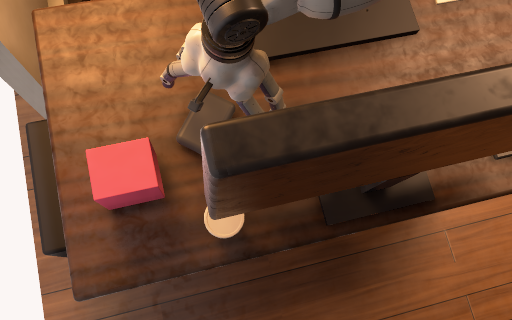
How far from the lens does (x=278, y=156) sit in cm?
45.1

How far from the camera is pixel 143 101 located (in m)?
1.014

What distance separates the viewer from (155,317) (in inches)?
63.53

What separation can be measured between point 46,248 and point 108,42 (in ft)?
1.863

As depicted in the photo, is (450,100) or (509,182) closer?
(450,100)

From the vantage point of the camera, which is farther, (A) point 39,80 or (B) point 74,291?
(A) point 39,80

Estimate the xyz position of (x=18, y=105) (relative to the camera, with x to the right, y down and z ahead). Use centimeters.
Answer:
(-93.3, -21.4, 175.3)

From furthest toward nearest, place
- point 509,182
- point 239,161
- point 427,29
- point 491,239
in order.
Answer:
point 491,239 > point 427,29 > point 509,182 > point 239,161

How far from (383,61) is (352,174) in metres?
0.547

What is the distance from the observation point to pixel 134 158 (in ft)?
2.786

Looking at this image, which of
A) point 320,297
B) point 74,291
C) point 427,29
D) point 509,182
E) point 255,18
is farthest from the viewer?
point 320,297

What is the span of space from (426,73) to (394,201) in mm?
342

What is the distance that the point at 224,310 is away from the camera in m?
1.643

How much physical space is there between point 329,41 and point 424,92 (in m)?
0.627

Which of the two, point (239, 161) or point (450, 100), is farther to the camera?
point (450, 100)

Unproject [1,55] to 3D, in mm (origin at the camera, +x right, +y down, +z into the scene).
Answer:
(-694, -285, 1217)

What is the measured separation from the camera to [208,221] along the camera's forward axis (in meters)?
0.881

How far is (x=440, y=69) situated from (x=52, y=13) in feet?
3.102

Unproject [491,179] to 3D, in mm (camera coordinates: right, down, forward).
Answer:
(556, 46, 1053)

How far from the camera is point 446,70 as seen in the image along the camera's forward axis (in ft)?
3.649

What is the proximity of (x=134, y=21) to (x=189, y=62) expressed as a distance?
15.26 inches

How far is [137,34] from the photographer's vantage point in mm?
1053

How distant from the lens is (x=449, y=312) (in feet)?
5.653
